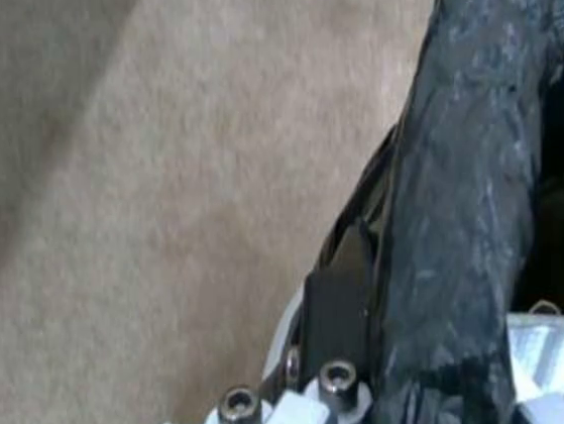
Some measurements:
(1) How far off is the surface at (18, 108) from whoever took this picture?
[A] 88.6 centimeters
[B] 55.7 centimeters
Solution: B
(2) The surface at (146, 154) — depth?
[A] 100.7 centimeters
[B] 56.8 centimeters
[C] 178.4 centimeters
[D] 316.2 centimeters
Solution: B
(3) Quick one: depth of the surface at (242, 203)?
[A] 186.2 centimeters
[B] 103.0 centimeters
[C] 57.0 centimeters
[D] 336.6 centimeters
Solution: C
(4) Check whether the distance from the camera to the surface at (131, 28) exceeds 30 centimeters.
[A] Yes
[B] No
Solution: A
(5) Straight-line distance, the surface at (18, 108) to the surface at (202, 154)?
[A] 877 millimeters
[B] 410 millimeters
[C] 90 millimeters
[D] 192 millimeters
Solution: D
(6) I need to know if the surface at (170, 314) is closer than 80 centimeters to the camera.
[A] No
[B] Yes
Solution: B
